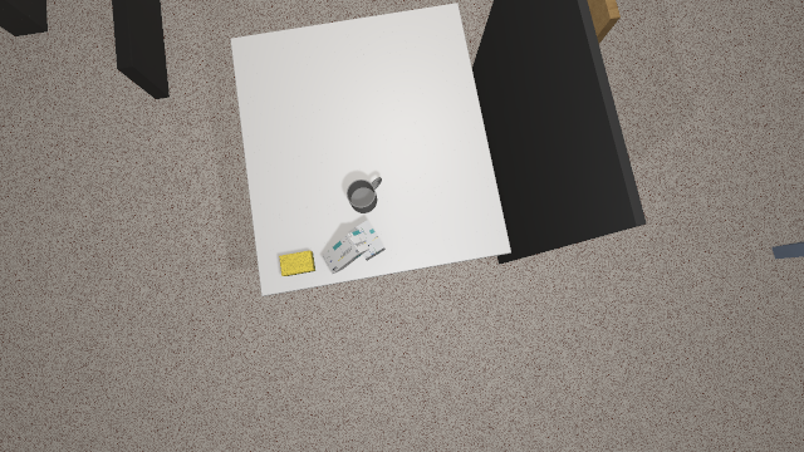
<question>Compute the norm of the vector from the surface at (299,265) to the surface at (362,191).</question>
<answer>28.2 cm.</answer>
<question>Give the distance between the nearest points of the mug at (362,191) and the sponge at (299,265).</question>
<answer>17.2 cm.</answer>
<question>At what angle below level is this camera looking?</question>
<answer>81 degrees.</answer>
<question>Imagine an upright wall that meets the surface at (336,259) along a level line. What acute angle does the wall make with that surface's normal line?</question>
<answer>42 degrees.</answer>
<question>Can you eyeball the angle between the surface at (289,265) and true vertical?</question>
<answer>90 degrees.</answer>
